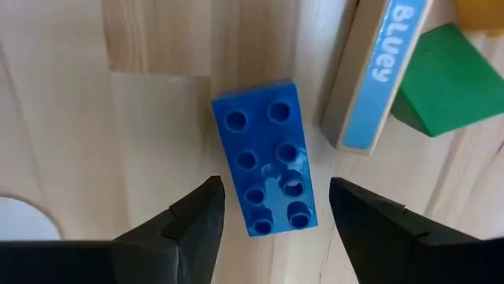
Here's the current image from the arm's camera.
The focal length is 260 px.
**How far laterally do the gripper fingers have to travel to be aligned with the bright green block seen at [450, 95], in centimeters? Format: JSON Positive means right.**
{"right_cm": 6.1}

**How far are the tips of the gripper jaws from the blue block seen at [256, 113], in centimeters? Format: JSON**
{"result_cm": 3.4}

